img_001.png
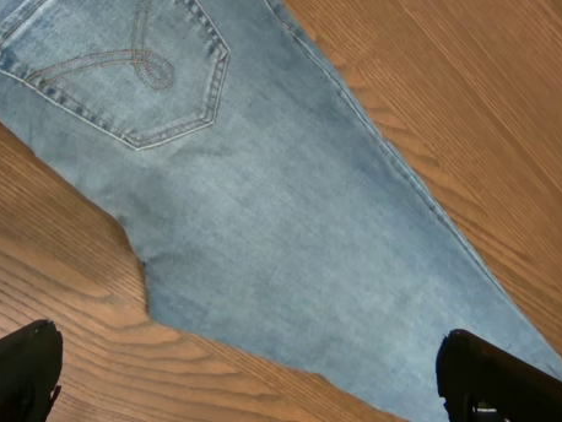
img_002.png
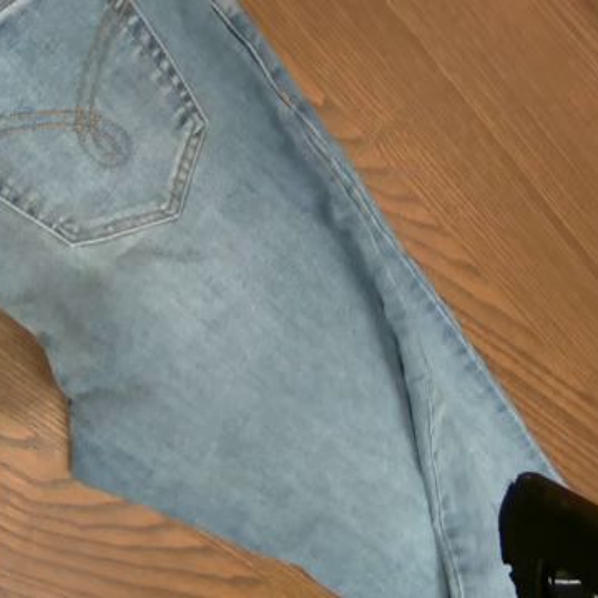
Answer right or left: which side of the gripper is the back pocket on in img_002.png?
left
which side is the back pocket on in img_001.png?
left
